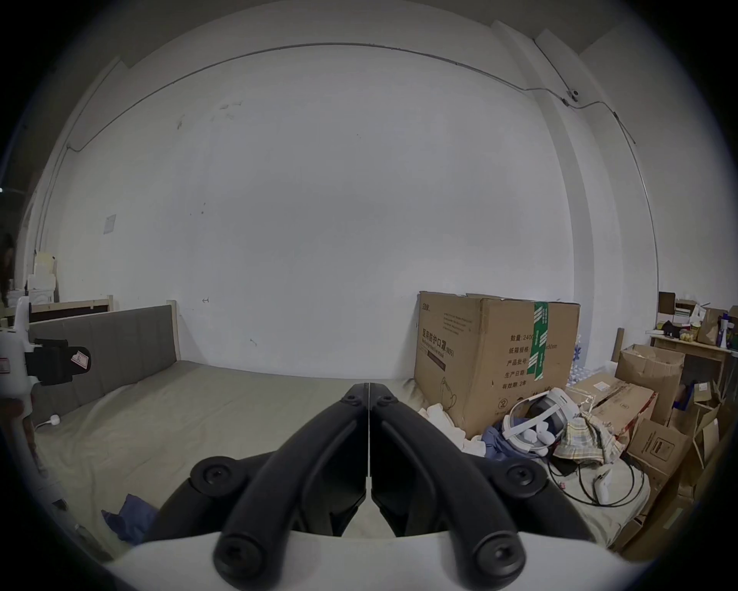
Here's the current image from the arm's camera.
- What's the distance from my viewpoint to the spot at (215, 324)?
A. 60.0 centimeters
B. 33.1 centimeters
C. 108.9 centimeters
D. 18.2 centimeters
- C
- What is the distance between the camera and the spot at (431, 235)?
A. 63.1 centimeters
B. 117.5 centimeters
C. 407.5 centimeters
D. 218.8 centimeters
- B
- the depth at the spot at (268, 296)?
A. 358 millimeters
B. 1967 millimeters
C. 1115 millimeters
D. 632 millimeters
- C
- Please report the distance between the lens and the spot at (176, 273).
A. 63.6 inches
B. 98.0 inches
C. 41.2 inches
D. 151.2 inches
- C
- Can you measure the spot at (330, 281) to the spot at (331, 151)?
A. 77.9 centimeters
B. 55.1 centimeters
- A
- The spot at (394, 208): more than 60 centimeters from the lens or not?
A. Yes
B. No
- A
